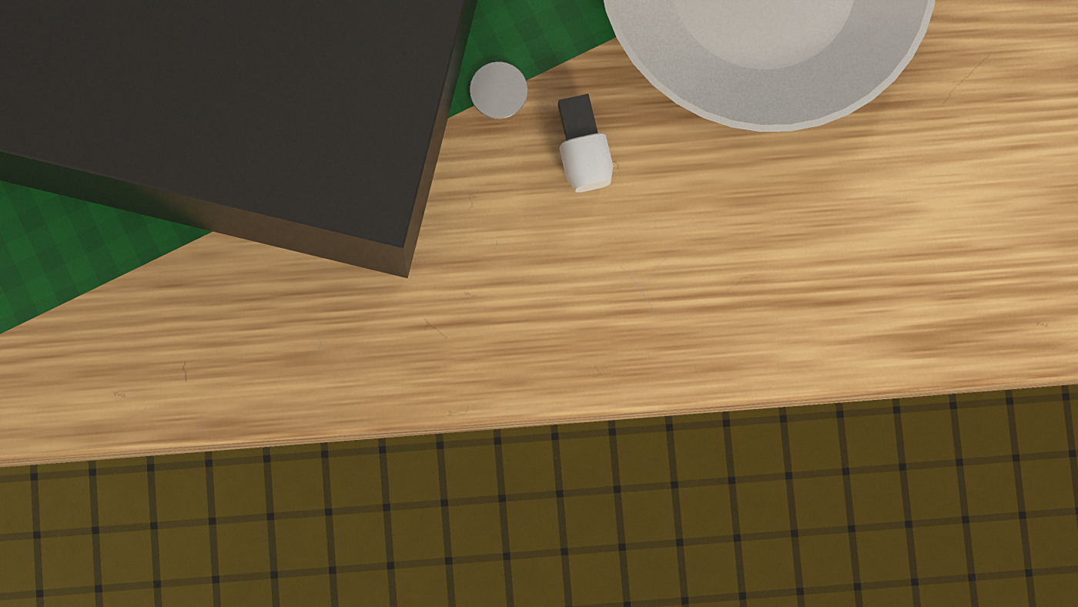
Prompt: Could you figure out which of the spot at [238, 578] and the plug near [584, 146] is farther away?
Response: The spot at [238, 578].

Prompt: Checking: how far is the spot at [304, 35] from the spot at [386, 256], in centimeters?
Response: 9.3 cm.

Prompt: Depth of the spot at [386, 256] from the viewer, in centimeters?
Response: 92.8 cm.

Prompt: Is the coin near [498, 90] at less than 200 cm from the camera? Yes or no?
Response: Yes.

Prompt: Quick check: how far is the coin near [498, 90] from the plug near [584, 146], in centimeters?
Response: 4.8 cm.

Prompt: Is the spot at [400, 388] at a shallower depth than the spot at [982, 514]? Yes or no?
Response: Yes.

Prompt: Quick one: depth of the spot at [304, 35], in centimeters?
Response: 91.2 cm.

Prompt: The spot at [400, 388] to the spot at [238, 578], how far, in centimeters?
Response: 72.0 cm.

